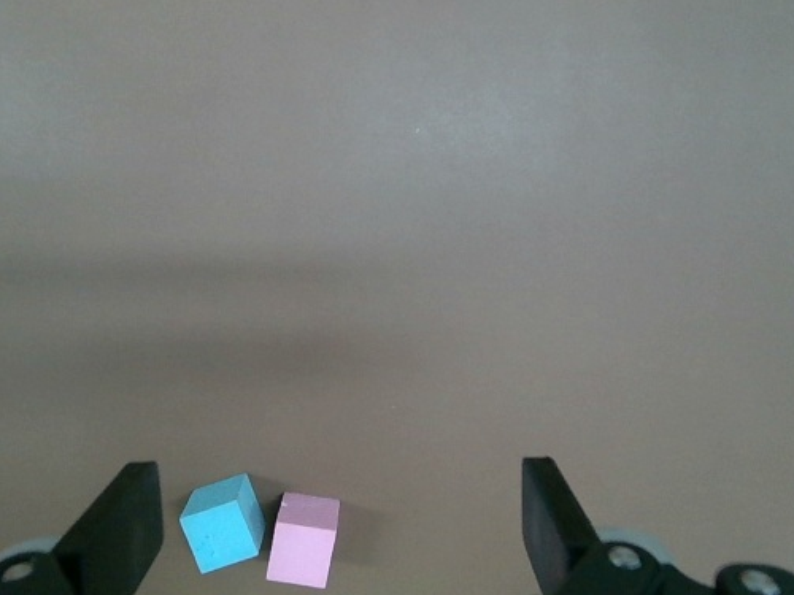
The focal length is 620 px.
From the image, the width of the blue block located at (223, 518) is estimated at 3 inches.
